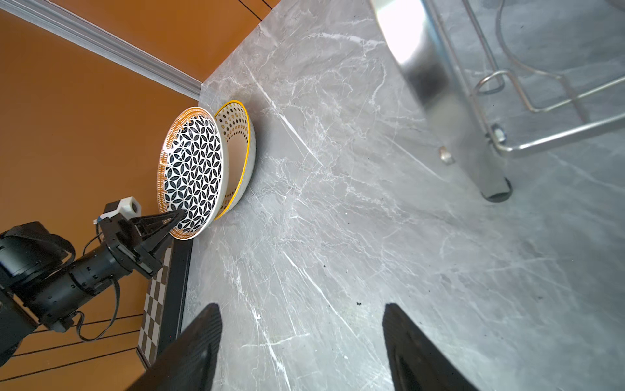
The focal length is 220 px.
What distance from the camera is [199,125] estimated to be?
38.5cm

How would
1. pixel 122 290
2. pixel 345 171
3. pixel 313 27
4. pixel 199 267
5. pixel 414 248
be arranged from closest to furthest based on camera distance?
pixel 414 248, pixel 345 171, pixel 313 27, pixel 199 267, pixel 122 290

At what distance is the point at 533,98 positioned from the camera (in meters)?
0.144

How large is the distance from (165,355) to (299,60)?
0.355 meters

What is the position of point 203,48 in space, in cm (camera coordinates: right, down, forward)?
(-26.6, -34.6, 56.8)

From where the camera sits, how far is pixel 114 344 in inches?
20.72

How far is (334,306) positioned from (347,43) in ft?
0.926

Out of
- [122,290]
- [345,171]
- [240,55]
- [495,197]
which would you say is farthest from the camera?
[122,290]

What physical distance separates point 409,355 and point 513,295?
111 millimetres

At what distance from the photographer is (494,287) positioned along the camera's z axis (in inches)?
5.51

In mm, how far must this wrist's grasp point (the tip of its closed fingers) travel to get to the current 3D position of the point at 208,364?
41

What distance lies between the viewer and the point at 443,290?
0.158 m

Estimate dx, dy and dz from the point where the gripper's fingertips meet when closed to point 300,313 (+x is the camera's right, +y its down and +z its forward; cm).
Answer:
(-0.6, 7.7, 15.0)

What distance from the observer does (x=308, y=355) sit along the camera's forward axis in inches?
8.97

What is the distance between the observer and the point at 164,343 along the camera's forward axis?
1.426ft

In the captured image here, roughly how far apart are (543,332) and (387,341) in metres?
0.105

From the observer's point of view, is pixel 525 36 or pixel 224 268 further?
pixel 224 268

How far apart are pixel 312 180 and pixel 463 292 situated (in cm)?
17.3

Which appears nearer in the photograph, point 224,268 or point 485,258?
point 485,258

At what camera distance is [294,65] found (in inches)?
13.36

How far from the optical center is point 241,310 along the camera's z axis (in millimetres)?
321

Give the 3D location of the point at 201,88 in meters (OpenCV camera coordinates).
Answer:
(-0.312, -0.287, 0.655)

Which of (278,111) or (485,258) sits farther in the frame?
(278,111)

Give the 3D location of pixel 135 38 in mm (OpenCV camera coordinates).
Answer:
(-432, -360, 554)

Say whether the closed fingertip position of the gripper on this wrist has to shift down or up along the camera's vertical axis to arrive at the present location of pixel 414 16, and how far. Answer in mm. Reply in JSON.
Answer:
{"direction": "up", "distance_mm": 93}

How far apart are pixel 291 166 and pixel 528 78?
0.765 ft

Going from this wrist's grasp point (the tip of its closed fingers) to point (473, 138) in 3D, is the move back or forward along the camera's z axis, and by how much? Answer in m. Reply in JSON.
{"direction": "back", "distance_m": 0.017}
